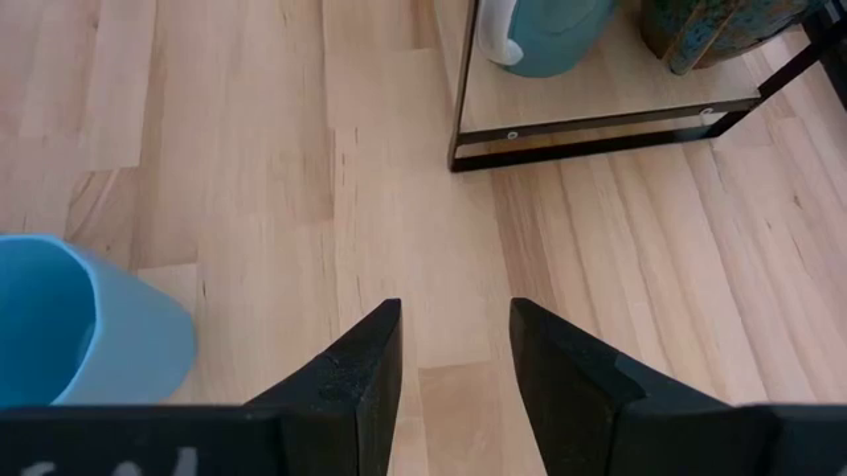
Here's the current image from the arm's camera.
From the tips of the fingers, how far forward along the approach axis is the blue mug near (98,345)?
The blue mug near (98,345): 5.4 centimetres.
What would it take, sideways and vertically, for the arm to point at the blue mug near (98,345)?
Roughly 14.5 centimetres left and 4.7 centimetres down.
